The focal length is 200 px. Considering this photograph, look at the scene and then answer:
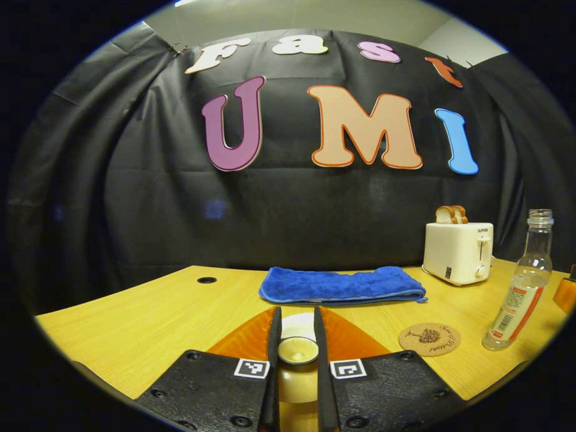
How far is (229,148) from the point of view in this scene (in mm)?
534

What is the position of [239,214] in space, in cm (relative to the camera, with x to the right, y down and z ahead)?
(-14.0, -0.6, 57.0)

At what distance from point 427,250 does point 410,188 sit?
21.1 cm

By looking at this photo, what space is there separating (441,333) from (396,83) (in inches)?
31.61

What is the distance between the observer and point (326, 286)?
0.337 meters

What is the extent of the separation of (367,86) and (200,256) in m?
0.841

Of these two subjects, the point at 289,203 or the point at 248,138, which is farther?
the point at 289,203

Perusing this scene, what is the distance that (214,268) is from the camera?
0.595m

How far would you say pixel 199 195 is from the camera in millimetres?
585

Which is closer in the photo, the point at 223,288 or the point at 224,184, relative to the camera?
the point at 223,288

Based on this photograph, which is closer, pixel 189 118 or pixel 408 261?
pixel 408 261

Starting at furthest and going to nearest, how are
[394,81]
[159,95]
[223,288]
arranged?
[159,95]
[394,81]
[223,288]

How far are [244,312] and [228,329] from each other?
0.066 metres

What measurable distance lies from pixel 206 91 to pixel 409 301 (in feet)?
3.063

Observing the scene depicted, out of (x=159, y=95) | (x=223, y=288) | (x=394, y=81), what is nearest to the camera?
(x=223, y=288)

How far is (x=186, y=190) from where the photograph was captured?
589 millimetres

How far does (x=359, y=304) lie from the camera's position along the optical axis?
31.6 cm

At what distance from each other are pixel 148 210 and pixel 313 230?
21.73 inches

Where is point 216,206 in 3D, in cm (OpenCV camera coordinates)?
(-21.6, -3.2, 57.9)

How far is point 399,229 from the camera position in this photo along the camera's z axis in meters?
0.503

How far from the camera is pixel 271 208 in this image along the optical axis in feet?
1.819

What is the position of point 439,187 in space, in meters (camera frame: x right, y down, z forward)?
(0.459, -0.104, 0.475)

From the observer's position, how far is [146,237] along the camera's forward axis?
1.828ft
